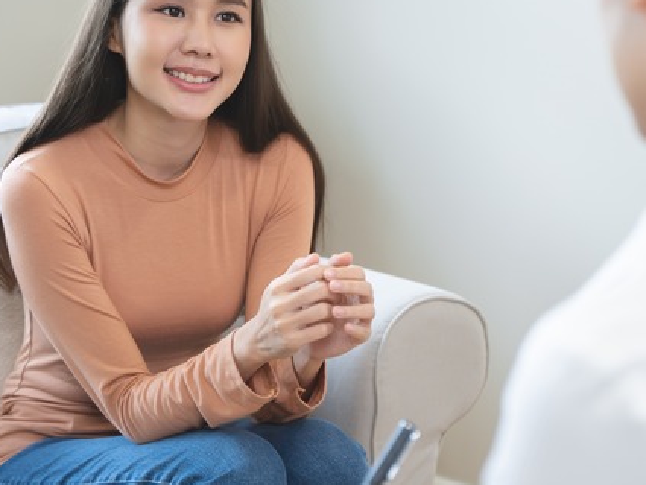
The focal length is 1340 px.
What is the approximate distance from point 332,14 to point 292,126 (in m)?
0.82

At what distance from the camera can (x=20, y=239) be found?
5.89 feet

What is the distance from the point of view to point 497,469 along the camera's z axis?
2.49 ft

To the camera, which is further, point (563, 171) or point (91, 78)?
point (563, 171)

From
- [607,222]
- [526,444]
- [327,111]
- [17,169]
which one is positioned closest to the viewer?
[526,444]

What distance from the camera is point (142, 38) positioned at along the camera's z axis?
1843 millimetres

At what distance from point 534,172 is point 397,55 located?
399 millimetres

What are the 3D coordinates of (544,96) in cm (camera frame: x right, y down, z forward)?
(41, -27, 249)

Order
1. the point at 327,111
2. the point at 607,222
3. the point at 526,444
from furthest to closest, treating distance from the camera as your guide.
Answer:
the point at 327,111, the point at 607,222, the point at 526,444

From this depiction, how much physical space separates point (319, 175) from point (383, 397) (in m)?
0.38

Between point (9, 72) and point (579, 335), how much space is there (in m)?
2.11

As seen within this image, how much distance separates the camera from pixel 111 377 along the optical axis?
1.77 m

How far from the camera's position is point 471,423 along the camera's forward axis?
9.05 feet

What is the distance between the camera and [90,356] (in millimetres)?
1771

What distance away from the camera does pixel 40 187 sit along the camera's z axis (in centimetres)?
181

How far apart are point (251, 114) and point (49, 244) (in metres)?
0.39

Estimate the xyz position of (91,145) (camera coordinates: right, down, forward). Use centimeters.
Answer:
(-32, -14, 190)

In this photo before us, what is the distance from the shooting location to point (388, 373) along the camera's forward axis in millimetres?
1927

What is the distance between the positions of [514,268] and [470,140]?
264mm

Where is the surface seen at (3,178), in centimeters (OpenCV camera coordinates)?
(-44, -9, 185)

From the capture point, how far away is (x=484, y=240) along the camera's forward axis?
264 cm

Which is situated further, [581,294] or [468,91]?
[468,91]

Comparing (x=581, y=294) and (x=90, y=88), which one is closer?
(x=581, y=294)
